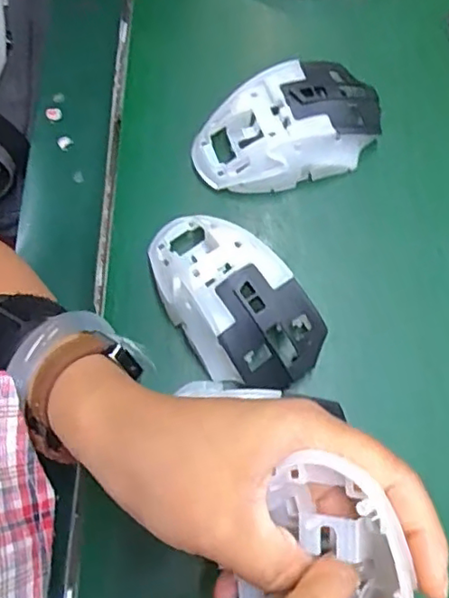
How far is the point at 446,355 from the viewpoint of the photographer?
341 millimetres

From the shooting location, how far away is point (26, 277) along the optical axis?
308 millimetres

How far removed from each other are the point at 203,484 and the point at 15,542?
86mm

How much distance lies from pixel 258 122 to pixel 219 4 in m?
0.13

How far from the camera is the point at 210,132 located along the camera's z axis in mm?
367

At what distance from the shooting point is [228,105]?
35.6 cm

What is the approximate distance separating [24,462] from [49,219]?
0.535ft

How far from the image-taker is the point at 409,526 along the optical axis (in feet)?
0.65

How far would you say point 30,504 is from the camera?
24.1 cm

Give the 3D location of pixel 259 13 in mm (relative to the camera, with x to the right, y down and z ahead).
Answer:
(24, -194, 422)

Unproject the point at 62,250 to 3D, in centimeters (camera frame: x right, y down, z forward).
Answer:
(-9.6, -2.9, 35.4)

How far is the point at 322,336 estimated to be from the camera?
1.067ft

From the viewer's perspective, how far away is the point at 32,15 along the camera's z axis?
1.925 ft

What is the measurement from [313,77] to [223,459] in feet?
0.81

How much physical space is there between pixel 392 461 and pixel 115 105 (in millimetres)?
291

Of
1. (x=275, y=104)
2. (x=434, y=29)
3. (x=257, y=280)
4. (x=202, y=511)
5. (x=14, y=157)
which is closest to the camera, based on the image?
(x=202, y=511)

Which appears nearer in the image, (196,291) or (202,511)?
(202,511)

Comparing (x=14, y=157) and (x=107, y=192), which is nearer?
(x=107, y=192)

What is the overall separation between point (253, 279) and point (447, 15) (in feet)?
0.79

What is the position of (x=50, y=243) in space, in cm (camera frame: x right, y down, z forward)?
(-10.3, -3.3, 35.4)

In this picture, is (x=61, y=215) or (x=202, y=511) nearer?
(x=202, y=511)

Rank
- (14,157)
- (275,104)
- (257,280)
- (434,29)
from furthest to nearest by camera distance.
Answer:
1. (14,157)
2. (434,29)
3. (275,104)
4. (257,280)

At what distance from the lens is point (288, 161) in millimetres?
353
